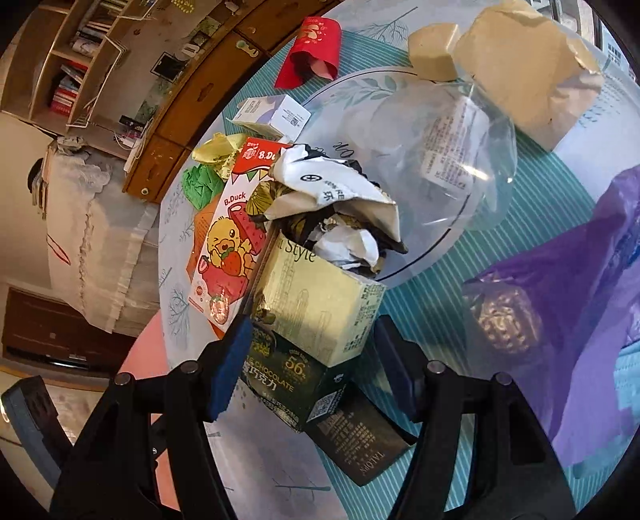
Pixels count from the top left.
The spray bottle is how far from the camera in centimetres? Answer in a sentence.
There isn't a spray bottle in this view.

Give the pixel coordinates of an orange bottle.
I can't tell, because I don't see any orange bottle.

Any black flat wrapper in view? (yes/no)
yes

